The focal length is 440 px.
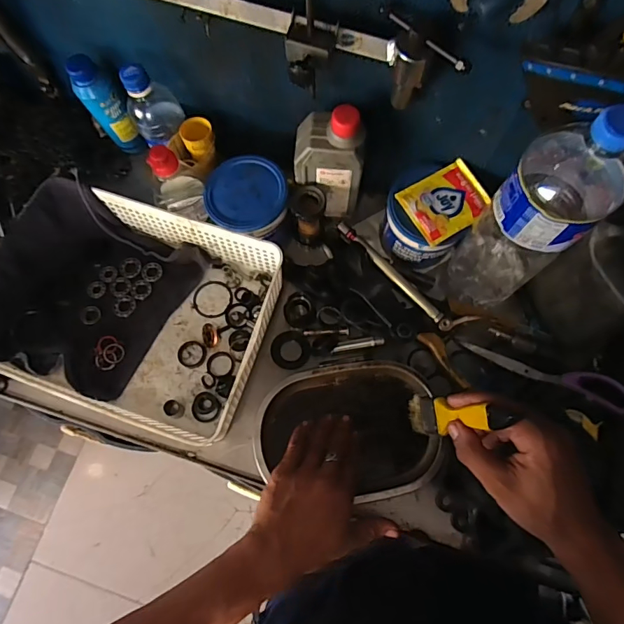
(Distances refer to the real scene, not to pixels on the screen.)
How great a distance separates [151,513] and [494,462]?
122.1 centimetres

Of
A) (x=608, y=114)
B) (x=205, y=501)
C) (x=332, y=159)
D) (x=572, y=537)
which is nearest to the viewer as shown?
(x=608, y=114)

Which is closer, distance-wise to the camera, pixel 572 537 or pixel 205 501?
pixel 572 537

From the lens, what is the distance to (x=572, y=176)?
424 mm

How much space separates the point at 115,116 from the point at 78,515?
1.19 metres

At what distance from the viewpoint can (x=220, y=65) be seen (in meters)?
0.52

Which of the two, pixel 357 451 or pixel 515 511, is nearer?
pixel 515 511

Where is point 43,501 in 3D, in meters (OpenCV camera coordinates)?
(-0.791, 0.558, 1.301)

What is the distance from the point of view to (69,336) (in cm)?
56.5

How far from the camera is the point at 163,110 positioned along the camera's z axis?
0.57 meters

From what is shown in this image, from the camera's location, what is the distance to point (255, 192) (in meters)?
0.54

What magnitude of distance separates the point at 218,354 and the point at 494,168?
1.333 feet

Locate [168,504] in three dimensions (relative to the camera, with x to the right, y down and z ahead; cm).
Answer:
(-42.8, 57.4, 131.4)

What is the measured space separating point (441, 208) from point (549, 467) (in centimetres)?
30.4

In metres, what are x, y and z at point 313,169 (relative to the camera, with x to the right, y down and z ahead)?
(0.001, -0.168, 0.522)

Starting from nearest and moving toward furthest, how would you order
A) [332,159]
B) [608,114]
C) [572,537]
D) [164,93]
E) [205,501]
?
[608,114] < [572,537] < [332,159] < [164,93] < [205,501]

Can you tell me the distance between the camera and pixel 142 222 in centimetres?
58.5

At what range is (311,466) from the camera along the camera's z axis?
46.7cm

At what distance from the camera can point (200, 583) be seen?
37.7 centimetres

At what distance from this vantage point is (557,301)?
53.1 centimetres

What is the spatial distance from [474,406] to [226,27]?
0.47m

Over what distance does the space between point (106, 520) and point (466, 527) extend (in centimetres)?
117.4

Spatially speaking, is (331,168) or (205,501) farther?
(205,501)
